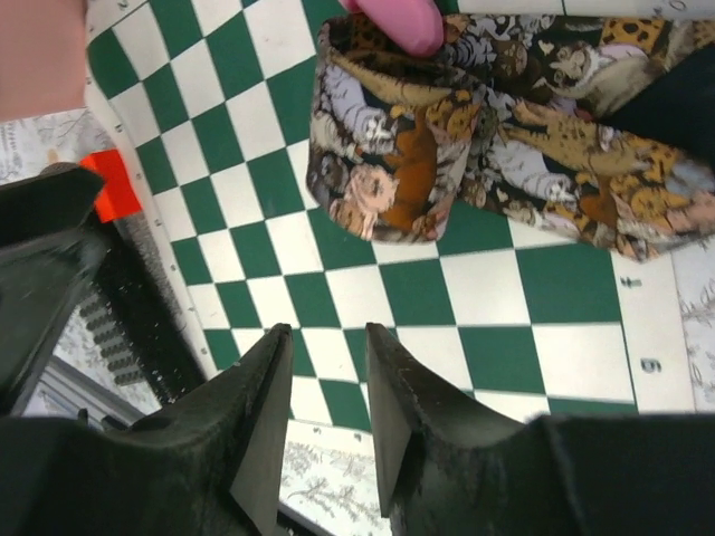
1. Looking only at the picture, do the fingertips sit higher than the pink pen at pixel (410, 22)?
no
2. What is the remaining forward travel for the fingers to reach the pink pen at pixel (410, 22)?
around 10.5 cm
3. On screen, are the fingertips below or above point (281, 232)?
below
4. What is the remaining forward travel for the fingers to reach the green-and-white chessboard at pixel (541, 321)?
around 4.1 cm
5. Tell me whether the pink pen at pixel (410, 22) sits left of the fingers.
no
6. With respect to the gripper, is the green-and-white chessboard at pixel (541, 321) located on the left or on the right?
right
